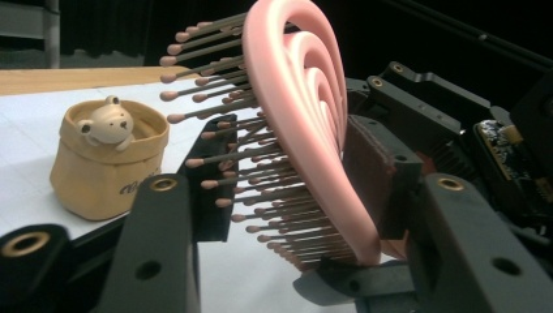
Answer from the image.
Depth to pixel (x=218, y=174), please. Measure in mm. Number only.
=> 82
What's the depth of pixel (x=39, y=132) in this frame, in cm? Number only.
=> 28.8
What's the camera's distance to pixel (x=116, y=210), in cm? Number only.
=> 23.4
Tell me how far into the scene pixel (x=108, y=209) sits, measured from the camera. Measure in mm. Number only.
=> 227
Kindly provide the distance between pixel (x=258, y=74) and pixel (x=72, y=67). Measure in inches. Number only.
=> 89.7
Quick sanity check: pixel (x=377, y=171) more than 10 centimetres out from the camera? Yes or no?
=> no
